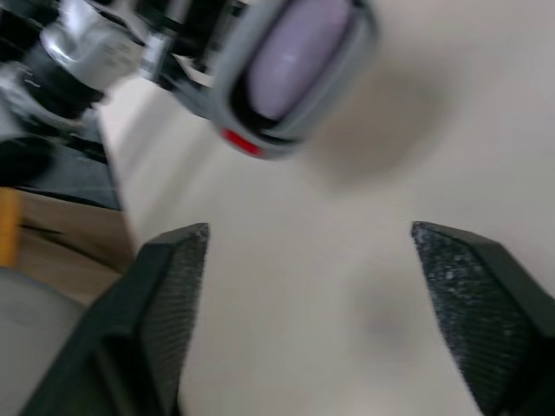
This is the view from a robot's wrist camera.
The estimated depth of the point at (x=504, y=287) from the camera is 63 millimetres.
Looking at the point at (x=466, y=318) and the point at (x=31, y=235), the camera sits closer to the point at (x=466, y=318).
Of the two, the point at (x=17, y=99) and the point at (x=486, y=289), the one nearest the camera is the point at (x=486, y=289).
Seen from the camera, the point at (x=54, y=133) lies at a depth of 305 millimetres.
